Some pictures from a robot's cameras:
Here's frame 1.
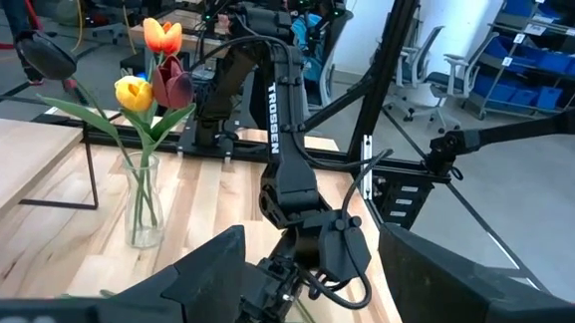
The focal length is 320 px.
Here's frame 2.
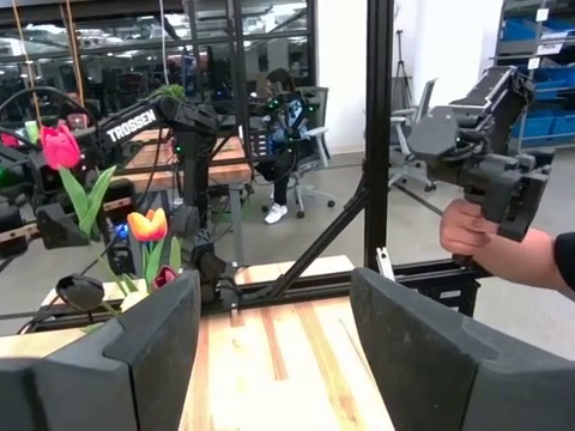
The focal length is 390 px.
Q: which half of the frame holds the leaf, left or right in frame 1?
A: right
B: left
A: B
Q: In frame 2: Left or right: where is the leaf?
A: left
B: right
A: A
